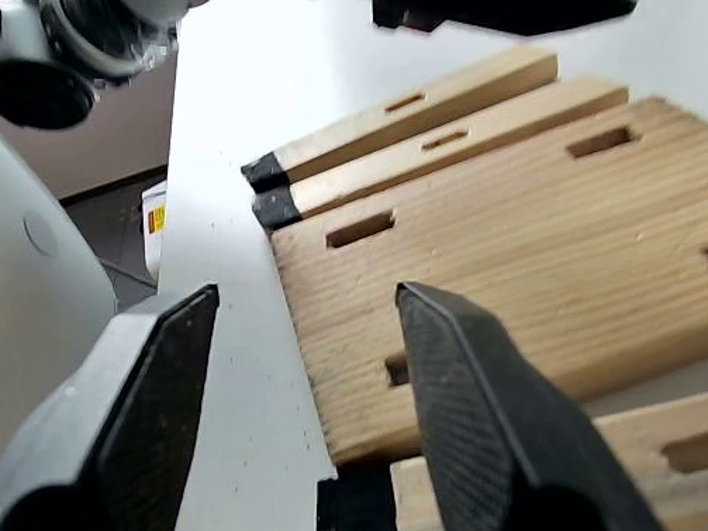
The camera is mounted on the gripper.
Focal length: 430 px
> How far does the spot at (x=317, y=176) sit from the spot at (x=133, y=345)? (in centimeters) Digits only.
23.6
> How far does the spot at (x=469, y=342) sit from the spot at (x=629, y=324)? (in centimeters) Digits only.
12.6
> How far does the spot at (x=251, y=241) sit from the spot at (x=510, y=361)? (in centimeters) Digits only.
24.5
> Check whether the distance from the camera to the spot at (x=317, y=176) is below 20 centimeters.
no
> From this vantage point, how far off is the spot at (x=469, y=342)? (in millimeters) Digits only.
69
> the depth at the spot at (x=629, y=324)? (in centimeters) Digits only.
16.4
